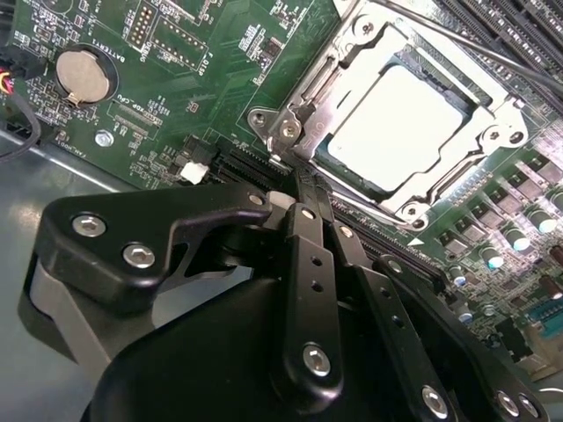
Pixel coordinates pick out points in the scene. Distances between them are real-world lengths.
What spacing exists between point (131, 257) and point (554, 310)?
23.2 cm

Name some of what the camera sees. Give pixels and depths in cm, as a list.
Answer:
- cpu cover (493, 131): 13.9 cm
- thin metal lever rod (458, 35): 12.4 cm
- green motherboard (201, 80): 13.8 cm
- round coin battery (84, 74): 13.3 cm

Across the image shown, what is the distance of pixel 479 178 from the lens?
0.518ft

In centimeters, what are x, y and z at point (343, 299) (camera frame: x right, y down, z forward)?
(1.8, 2.5, 9.8)

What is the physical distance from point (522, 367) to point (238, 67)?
22.3cm

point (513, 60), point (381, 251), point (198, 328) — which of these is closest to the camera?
point (198, 328)

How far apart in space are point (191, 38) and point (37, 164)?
85 millimetres

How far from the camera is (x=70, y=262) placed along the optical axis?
0.07 metres

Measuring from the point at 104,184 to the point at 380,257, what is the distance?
12.6cm

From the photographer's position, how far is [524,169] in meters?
0.15

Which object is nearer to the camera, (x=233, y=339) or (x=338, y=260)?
(x=233, y=339)

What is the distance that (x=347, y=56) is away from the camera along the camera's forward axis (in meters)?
0.13

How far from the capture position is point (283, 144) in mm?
147

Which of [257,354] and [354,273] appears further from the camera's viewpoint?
[354,273]

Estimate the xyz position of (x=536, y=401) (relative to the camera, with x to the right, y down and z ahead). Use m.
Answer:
(0.061, 0.045, 0.082)

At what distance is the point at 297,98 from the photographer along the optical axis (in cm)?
13.5

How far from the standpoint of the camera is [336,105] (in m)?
0.14

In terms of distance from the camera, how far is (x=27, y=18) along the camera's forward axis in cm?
12.8
